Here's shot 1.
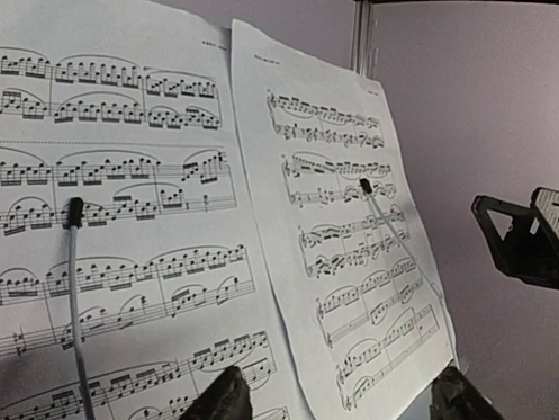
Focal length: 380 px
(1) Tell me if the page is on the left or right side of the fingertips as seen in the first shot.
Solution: Right.
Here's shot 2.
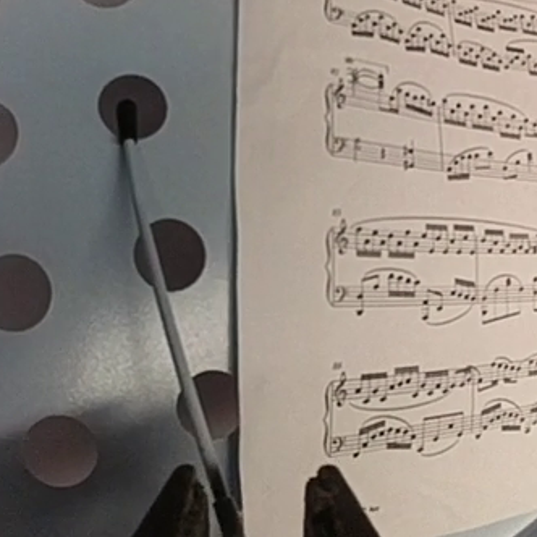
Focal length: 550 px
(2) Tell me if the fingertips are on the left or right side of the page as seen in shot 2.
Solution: Left.
